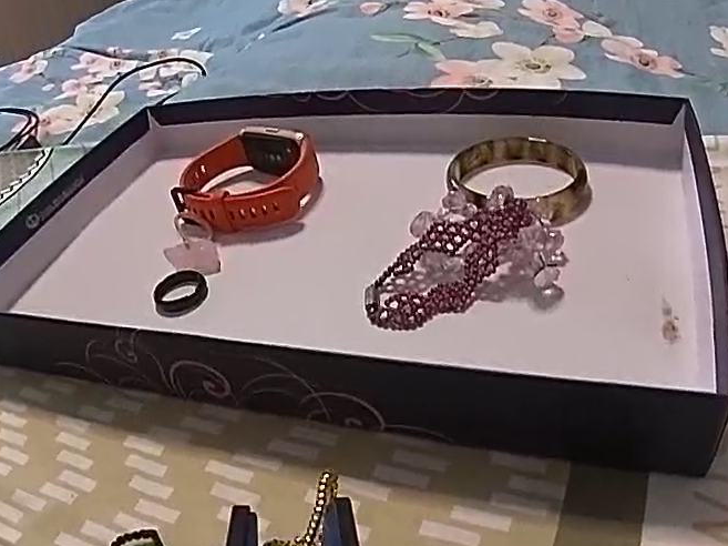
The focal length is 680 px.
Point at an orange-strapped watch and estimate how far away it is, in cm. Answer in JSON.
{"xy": [258, 149], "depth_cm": 32.9}
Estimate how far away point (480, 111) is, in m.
0.300
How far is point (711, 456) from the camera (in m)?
0.152
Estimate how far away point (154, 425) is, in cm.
22.7
